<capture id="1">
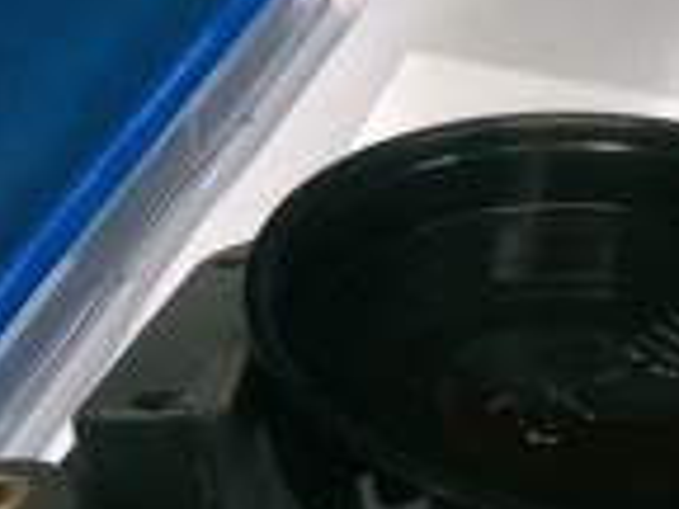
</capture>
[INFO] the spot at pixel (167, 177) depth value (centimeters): 19.3
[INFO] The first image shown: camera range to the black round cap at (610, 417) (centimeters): 7.5
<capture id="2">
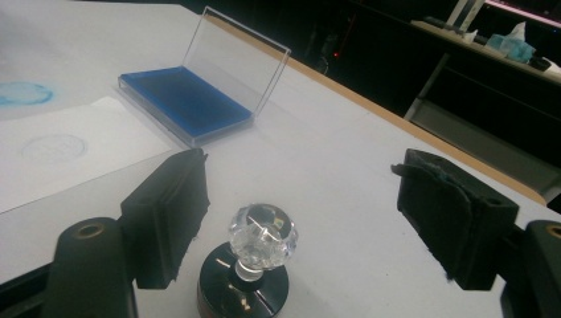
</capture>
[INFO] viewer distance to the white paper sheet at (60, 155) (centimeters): 22.9
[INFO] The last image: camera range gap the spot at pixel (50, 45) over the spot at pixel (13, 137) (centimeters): 12.9
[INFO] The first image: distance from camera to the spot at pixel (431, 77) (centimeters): 20.7
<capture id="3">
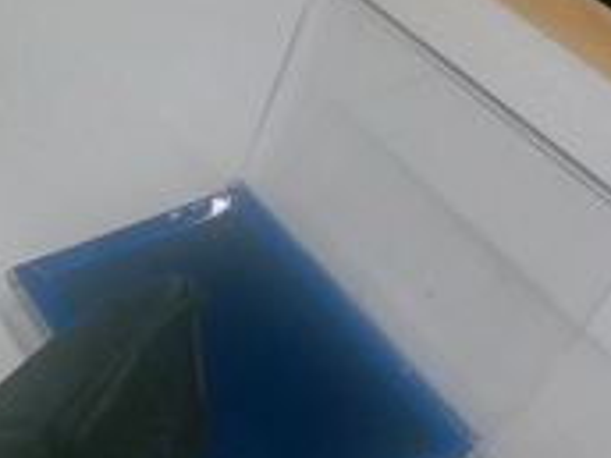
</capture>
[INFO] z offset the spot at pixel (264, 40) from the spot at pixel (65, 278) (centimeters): 14.0
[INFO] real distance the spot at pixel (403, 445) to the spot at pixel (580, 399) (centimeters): 7.4
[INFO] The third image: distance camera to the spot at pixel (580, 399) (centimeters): 25.0
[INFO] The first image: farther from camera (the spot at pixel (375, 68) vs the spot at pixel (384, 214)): spot at pixel (375, 68)
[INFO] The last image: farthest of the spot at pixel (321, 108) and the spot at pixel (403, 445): spot at pixel (321, 108)
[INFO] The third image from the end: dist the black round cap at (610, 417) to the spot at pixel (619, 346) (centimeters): 0.7
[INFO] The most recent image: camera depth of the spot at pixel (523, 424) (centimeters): 24.3
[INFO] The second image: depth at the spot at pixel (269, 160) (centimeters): 29.7
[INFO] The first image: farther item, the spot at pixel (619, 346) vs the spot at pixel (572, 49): spot at pixel (572, 49)
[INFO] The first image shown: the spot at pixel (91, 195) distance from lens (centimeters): 18.4
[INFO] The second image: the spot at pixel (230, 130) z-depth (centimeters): 31.7
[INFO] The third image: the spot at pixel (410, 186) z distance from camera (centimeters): 25.1
